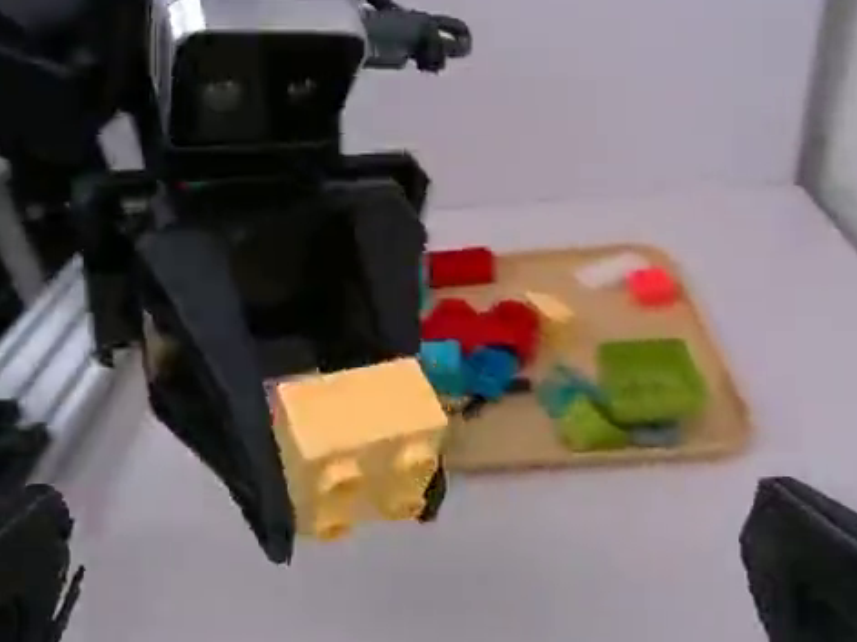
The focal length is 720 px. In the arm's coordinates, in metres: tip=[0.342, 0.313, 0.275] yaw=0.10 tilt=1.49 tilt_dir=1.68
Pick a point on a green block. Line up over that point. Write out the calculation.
Green block: at (650, 381)
Going straight down, the gripper lands: below the picture
Offset right in the picture ≈ 0.142 m
Offset up in the picture ≈ 0.325 m
Picture right, in the arm's axes = (cos(yaw), sin(yaw)) = (cos(0.10), sin(0.10)) = (0.995, 0.100)
Picture up, in the arm's axes = (-sin(yaw), cos(yaw)) = (-0.100, 0.995)
Move = offset right × picture right + offset up × picture up = 0.142 × (0.995, 0.100) + 0.325 × (-0.100, 0.995) = (0.109, 0.338) m
Goal = tip + move = (0.342, 0.313) + (0.109, 0.338) = (0.451, 0.651) m
Length of the move = √(0.109² + 0.338²) = 0.355 m
Already lined up (within 0.02 m)? 0.355 ≥ 0.02, so no
